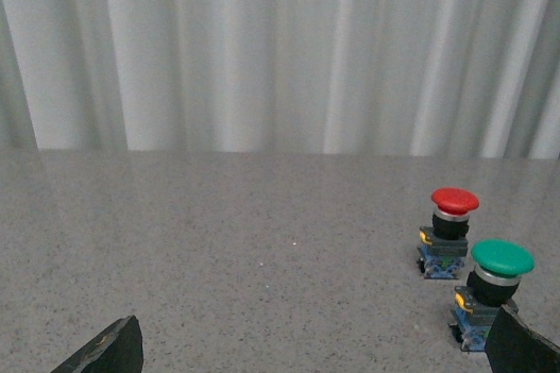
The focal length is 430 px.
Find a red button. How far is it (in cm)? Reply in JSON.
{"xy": [455, 201], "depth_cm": 35.0}
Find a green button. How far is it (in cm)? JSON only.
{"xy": [502, 257], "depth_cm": 27.8}
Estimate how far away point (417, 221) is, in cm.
47.9
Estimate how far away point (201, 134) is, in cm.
68.6
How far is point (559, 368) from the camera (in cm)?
7.8
